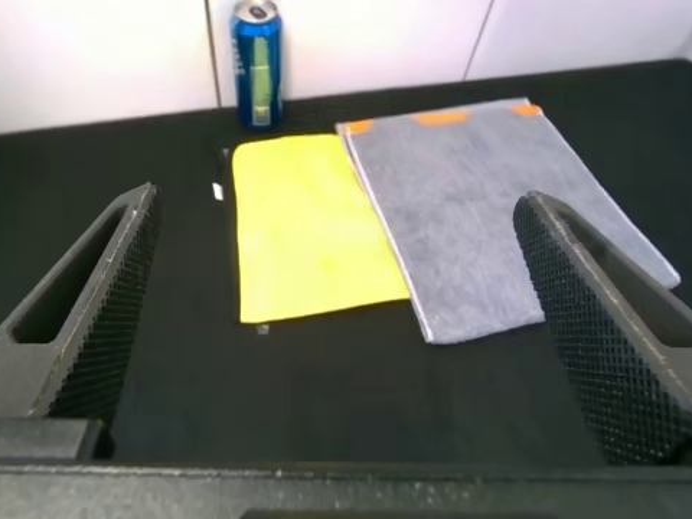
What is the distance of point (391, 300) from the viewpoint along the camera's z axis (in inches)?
21.47

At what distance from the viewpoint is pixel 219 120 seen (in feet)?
2.271

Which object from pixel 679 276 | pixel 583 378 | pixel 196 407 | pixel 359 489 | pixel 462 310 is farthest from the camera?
pixel 679 276

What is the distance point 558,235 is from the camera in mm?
112

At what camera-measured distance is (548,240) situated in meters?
0.115

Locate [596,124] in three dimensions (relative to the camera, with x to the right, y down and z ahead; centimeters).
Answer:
(39.7, -21.6, 78.6)

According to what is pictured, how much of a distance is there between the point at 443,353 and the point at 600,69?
64.6 centimetres

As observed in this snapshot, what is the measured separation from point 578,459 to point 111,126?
71.5 centimetres

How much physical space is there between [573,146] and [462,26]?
0.247m

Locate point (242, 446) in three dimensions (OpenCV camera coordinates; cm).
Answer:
(-9.7, 17.6, 43.0)

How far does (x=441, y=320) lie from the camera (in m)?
0.528

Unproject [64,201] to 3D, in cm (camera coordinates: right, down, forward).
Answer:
(-36.8, -7.7, 57.0)

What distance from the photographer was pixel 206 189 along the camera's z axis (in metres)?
0.611

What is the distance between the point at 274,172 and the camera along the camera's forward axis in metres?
0.631

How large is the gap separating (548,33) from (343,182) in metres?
0.420

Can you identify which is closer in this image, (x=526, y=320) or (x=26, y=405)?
(x=26, y=405)

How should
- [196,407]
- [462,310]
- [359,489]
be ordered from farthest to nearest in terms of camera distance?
[462,310]
[196,407]
[359,489]

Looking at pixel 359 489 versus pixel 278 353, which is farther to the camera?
pixel 278 353

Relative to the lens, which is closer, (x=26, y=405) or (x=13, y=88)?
(x=26, y=405)

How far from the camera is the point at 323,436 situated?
17.59 inches

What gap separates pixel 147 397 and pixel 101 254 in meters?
0.398

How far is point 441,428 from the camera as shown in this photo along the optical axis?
46.8 centimetres

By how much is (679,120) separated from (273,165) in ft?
2.224
